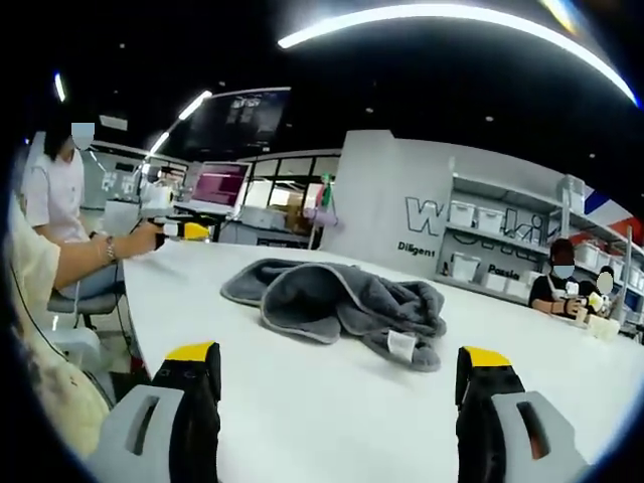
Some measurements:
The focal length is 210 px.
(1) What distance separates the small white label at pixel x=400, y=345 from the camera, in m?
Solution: Around 0.208 m.
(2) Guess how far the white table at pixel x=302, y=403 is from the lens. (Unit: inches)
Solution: Close to 5.4 in.
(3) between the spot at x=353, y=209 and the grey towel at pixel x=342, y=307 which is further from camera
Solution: That would be the spot at x=353, y=209.
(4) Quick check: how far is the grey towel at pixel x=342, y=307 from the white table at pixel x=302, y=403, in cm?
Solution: About 16.7 cm.
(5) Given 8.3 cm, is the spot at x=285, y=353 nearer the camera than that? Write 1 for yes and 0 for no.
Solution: 0
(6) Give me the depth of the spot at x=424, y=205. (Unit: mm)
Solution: Its depth is about 2678 mm.
